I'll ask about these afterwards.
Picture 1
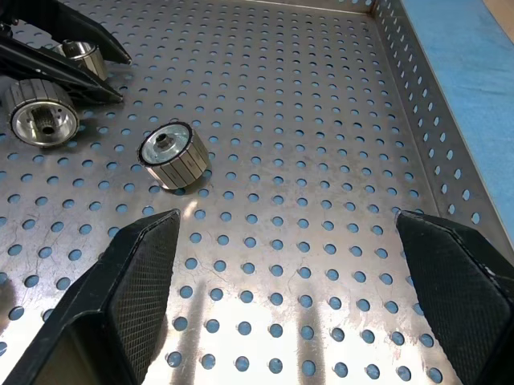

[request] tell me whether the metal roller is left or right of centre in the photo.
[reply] Left
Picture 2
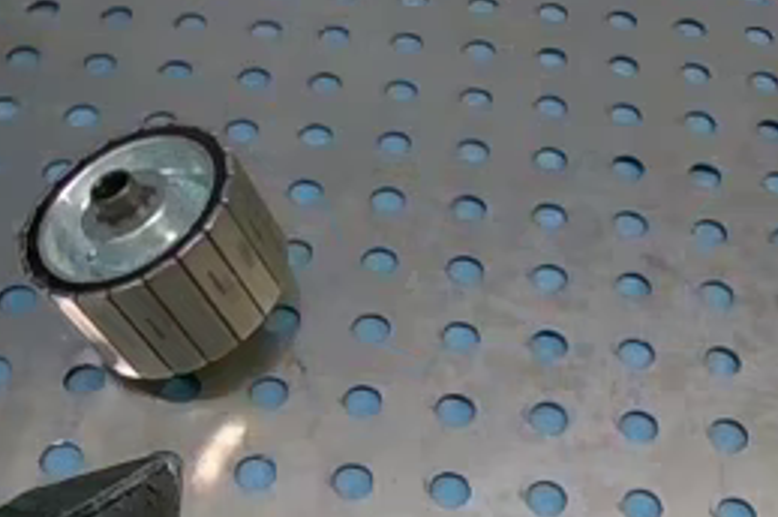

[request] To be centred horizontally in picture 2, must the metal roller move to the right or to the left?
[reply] Right
